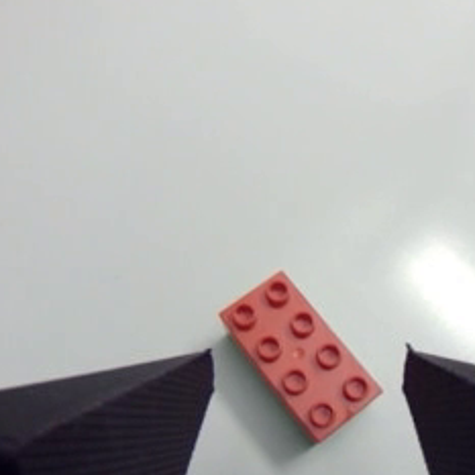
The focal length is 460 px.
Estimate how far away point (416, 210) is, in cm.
23.4
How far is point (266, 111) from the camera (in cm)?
26.1
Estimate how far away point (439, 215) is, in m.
0.234
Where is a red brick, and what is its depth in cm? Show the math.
Location: (300, 355)
Opposite edges: (248, 291), (349, 419)
Apparent size = √((349 − 248)² + (419 − 291)²) = 163 px
Actual size ≈ 6.3 cm
Distance = focal length × actual size / apparent size = 460 × 6.3 / 163 = 17.8 cm
